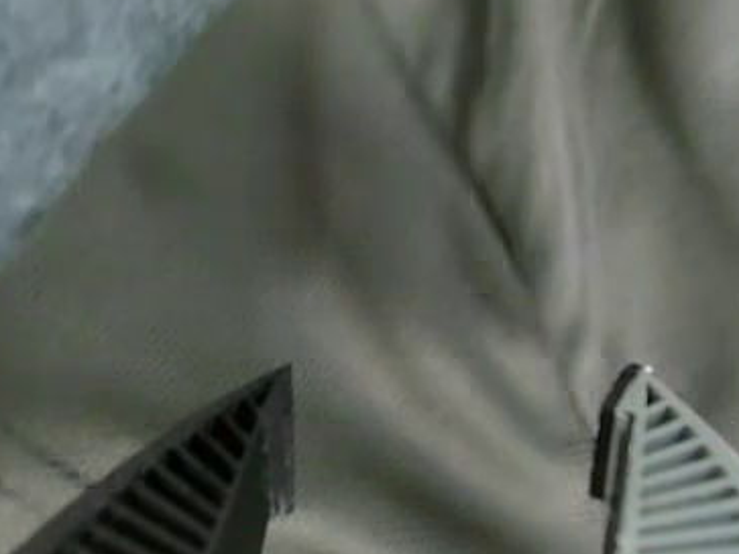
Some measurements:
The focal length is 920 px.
Depth reading at the olive shirt located at 544,137? (Unit: centimeters) A rough figure will do.

~16 cm.

what is distance of the point at 638,550 to the camera
(Unit: centimeters) A rough figure will do.

~9 cm.

Where along the depth axis is the point at 615,286, counting from the camera? (Unit: centimeters) A rough figure will do.

~16 cm.

I want to know how far the point at 155,324 is from the camera. (Unit: centimeters) A rough figure will do.

~14 cm.

Tell me if the point at 208,373 is farther away than the point at 184,504. Reply YES or NO.

YES.

Could you estimate how far the point at 320,198 is from the camera? (Unit: centimeters) A rough figure will do.

~15 cm.

